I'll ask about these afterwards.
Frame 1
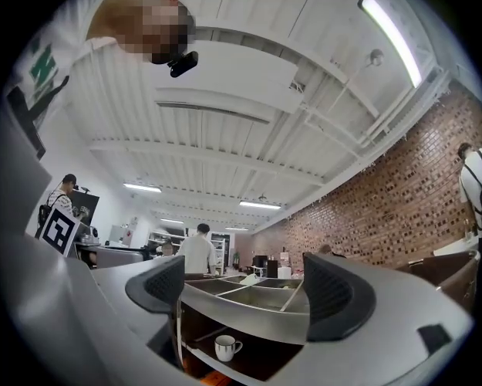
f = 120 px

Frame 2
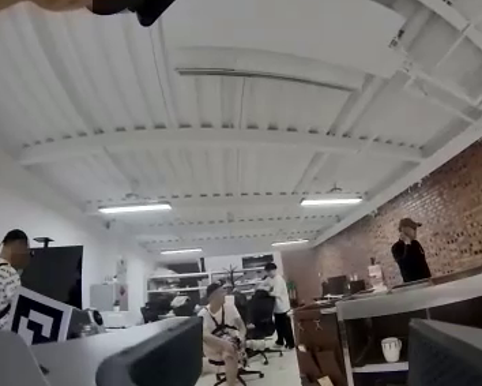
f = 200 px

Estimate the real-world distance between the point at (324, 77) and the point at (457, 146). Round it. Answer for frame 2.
8 feet
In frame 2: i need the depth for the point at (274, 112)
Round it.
7 feet
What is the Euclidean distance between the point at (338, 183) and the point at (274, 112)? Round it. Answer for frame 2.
7 feet
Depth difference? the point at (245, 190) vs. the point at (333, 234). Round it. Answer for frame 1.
4 feet
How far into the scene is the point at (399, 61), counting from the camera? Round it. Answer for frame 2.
4 feet
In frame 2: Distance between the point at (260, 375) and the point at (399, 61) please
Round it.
13 feet
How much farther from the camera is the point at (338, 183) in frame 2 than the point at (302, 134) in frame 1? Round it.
6 feet
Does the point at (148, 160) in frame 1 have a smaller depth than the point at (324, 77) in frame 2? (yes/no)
no
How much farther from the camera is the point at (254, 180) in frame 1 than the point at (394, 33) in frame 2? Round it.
6 feet
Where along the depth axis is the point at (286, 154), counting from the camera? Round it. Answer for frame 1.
7 feet
